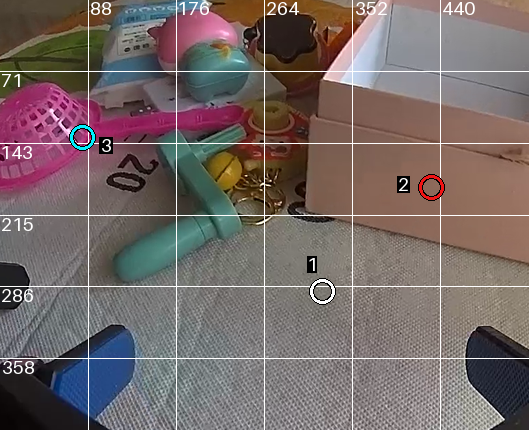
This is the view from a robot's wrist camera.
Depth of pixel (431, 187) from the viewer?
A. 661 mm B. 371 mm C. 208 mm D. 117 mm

C.

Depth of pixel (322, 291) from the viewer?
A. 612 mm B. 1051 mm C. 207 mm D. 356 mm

C.

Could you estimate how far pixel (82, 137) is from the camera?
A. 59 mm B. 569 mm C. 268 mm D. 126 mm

C.

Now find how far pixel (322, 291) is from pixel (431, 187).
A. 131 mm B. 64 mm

B.

